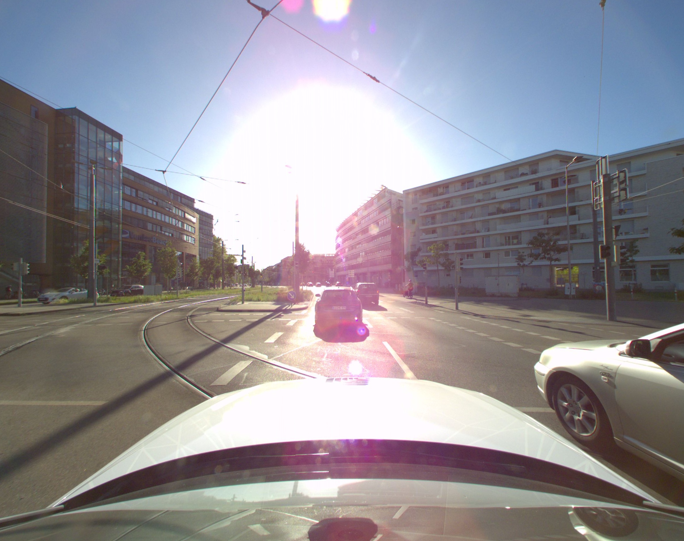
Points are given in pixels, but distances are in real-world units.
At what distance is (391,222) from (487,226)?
846 inches

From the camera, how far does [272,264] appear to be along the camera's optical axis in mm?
54529

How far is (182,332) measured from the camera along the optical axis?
28.7ft

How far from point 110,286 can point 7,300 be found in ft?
51.1

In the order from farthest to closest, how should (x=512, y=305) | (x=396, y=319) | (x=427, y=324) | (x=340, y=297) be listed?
1. (x=512, y=305)
2. (x=396, y=319)
3. (x=427, y=324)
4. (x=340, y=297)

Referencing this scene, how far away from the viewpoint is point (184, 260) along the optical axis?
76.7 m

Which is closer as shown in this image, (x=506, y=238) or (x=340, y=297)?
(x=340, y=297)

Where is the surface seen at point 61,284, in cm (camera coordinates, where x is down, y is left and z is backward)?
(222, 4378, -4293)

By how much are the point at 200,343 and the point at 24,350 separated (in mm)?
4007

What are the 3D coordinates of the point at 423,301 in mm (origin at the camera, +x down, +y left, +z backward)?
(2741, -7276, -23874)

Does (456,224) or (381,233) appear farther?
(381,233)

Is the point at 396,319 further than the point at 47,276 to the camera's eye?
No

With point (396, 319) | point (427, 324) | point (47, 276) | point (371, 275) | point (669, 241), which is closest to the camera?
point (427, 324)

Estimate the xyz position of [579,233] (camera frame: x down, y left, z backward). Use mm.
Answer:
(-5437, -35413, -40300)

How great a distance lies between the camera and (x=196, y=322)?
37.3ft

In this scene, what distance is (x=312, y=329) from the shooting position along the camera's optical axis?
9.44 m

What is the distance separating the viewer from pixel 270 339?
24.3 feet

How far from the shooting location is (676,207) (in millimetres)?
33785

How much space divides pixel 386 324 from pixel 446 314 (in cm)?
622

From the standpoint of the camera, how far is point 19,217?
34.7m

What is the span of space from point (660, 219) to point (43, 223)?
81231mm

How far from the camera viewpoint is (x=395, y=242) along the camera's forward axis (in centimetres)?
6487

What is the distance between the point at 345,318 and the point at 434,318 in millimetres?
5215
